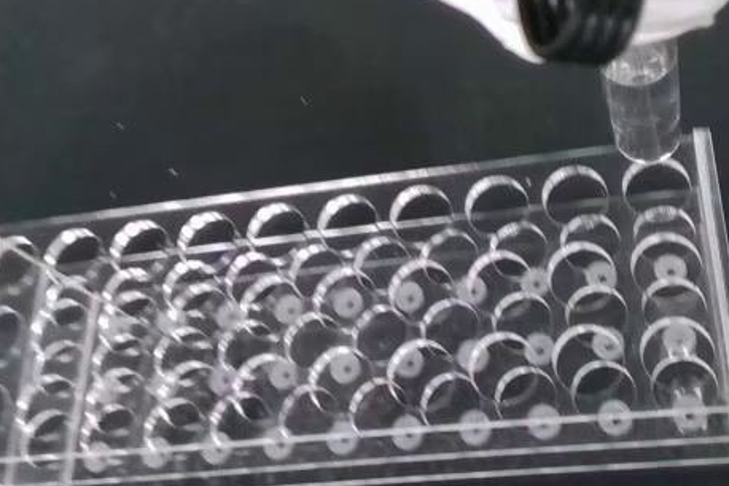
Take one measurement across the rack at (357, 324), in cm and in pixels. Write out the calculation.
True span ≈ 11.9 cm
Edges: (333, 182), (352, 485)
Apparent span = √((352 − 333)² + (485 − 182)²) = 304 px
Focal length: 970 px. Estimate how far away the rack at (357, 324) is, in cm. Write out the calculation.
Depth = focal length × true span ÷ apparent span = 970 × 11.9 ÷ 304 = 38.0 cm
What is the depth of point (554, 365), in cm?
34.1
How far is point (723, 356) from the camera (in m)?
0.270
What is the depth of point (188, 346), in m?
0.375
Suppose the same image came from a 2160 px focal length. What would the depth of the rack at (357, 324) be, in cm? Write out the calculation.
Depth = focal length × true span ÷ apparent span = 2160 × 11.9 ÷ 304 = 84.6 cm
